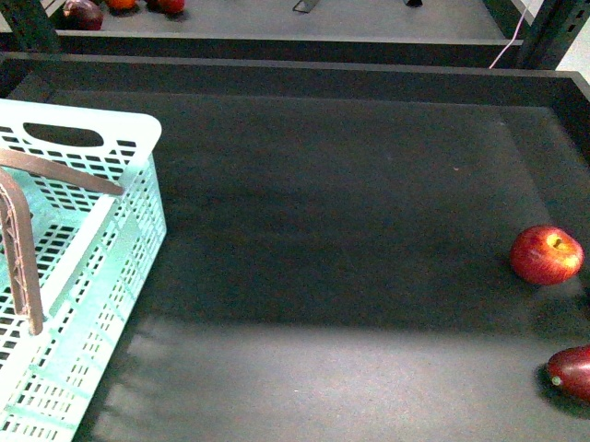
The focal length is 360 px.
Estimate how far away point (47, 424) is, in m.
0.339
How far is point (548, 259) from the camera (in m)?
0.472
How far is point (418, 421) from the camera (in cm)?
41.5
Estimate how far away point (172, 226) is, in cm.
56.0
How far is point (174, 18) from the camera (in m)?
1.058
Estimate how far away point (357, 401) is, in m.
0.428
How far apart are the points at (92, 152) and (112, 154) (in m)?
0.036
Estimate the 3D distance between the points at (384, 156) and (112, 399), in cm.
57.0
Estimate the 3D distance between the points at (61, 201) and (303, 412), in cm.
48.4
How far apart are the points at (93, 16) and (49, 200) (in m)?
0.649
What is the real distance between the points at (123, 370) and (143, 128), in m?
0.303
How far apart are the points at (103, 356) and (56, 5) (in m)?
0.974
